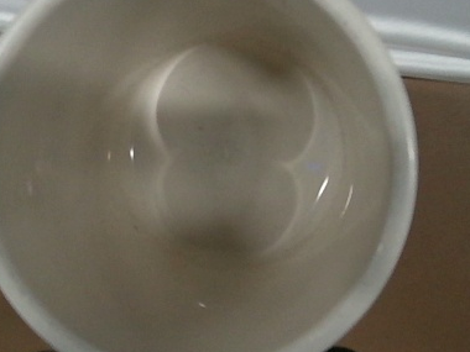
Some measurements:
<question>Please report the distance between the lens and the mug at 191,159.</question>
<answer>7.3 inches</answer>
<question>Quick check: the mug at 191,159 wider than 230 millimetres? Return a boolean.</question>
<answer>False</answer>
